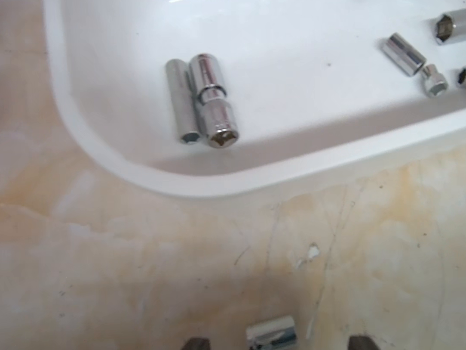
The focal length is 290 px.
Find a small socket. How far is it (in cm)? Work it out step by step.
Position in the image: (271, 337)
Edges: (246, 343), (295, 330)
Size in the image = √((295 − 246)² + (343 − 330)²) = 51 px
Actual size ≈ 2.1 cm
Depth = focal length × actual size ÷ size in the image = 290 × 2.1 ÷ 51 = 11.9 cm
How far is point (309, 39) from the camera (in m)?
0.185
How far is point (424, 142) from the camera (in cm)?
9.5
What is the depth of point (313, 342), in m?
0.130
